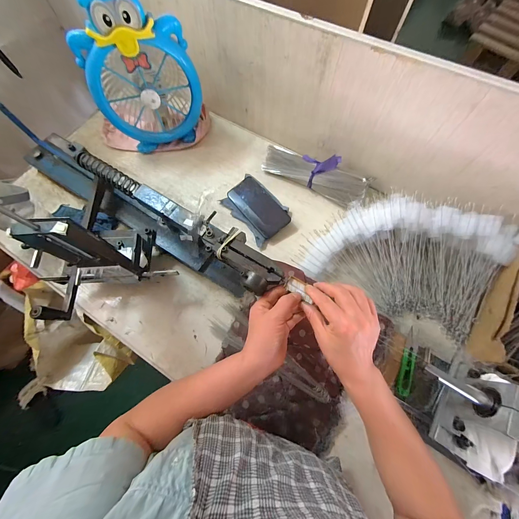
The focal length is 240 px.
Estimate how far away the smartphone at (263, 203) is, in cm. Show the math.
Opposite edges: (237, 184), (281, 230)
Real size parallel to the image plane ≈ 15.0 cm
Apparent size = √((281 − 237)² + (230 − 184)²) = 64 px
Distance = focal length × real size ÷ apparent size = 240 × 15.0 ÷ 64 = 56.2 cm
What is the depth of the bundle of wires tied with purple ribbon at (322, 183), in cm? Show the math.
Opposite edges: (264, 159), (365, 196)
Real size parallel to the image plane ≈ 25.7 cm
Apparent size = √((365 − 264)² + (196 − 159)²) = 108 px
Distance = focal length × real size ÷ apparent size = 240 × 25.7 ÷ 108 = 57.1 cm
